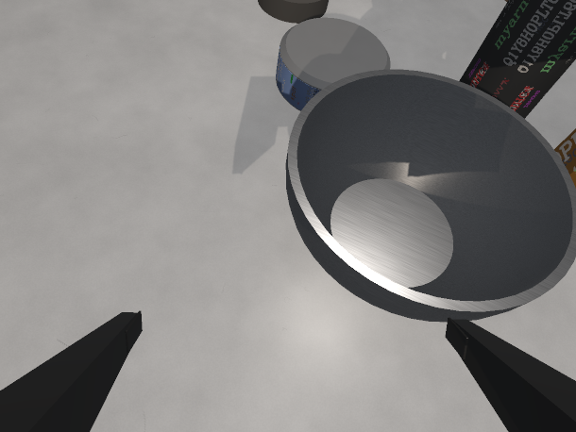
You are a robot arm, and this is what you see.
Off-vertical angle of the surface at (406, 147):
40°
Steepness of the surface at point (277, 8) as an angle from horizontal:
90°
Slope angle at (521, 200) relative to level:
68°
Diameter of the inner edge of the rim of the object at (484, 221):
5.7 inches
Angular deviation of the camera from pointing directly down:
33°
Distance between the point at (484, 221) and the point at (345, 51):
6.2 inches
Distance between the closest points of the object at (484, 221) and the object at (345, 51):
1.0 inches
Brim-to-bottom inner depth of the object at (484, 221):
2.5 inches
